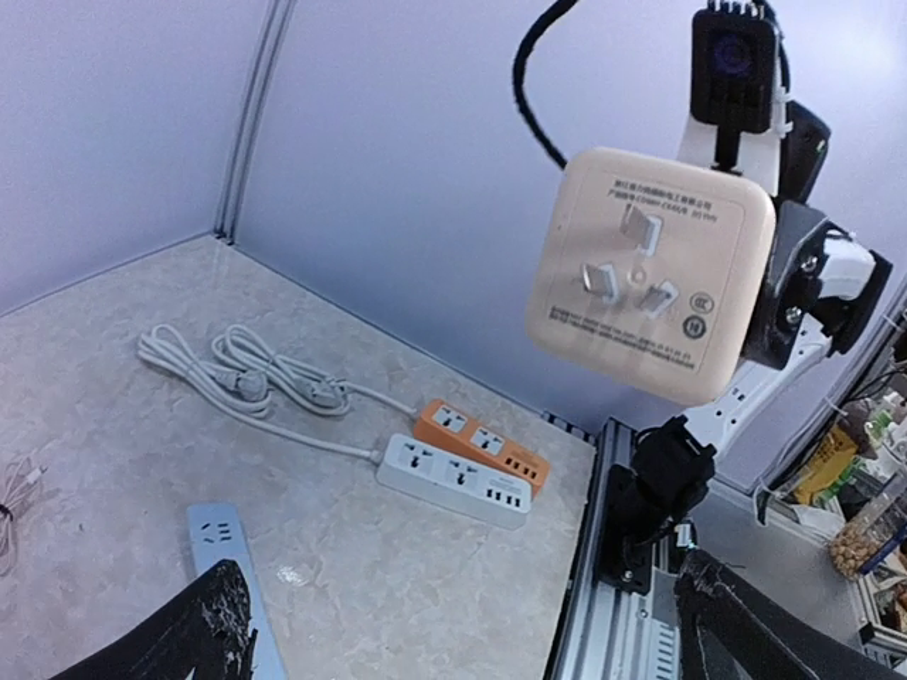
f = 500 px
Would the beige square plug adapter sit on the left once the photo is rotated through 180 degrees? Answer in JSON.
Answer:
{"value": "yes"}
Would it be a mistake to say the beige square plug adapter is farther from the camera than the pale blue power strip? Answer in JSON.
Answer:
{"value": "yes"}
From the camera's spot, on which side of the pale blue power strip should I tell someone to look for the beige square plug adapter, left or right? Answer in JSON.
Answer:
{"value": "right"}
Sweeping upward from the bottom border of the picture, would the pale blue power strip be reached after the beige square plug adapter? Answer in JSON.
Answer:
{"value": "no"}
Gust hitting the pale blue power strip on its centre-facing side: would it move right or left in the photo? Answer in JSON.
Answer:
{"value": "left"}
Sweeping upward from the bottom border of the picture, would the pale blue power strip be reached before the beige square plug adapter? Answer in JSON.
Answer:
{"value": "yes"}
